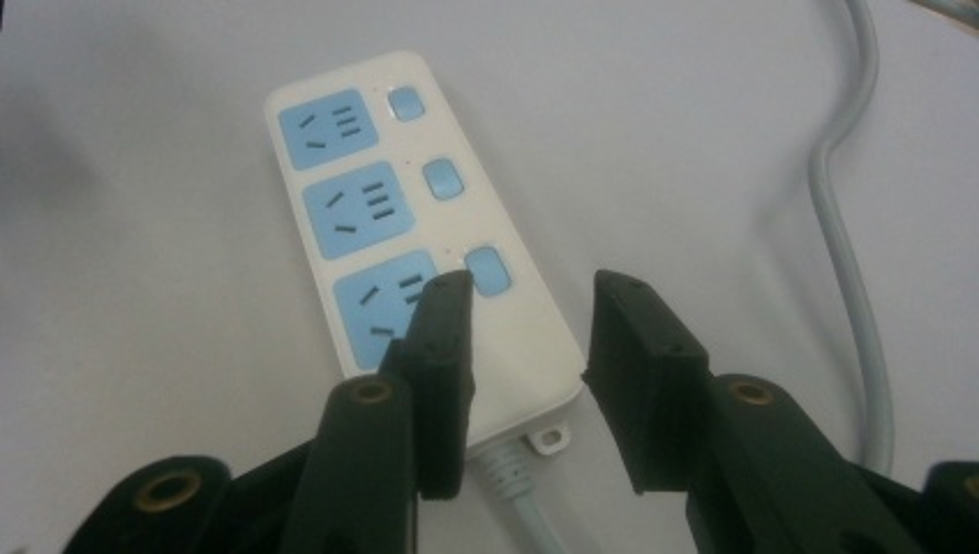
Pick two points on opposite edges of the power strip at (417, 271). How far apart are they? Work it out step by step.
Real size ≈ 7.1 cm
Edge pixels: (328, 318), (512, 221)
Apparent size = √((512 − 328)² + (318 − 221)²) = 208 px
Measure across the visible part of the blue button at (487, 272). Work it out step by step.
Real size ≈ 1.7 cm
Edge pixels: (476, 249), (498, 292)
Apparent size = √((498 − 476)² + (292 − 249)²) = 48 px
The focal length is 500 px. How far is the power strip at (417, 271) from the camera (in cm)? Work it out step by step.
Distance = focal length × real size / apparent size = 500 × 7.1 / 208 = 17.1 cm
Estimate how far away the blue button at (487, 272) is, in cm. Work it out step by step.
Distance = focal length × real size / apparent size = 500 × 1.7 / 48 = 17.7 cm
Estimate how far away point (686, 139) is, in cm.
23.1
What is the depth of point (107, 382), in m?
0.186
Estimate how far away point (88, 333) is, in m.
0.194
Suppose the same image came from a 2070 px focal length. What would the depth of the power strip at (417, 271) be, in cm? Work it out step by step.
Distance = focal length × real size / apparent size = 2070 × 7.1 / 208 = 70.7 cm
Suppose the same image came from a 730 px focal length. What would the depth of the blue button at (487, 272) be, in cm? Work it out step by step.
Distance = focal length × real size / apparent size = 730 × 1.7 / 48 = 25.9 cm
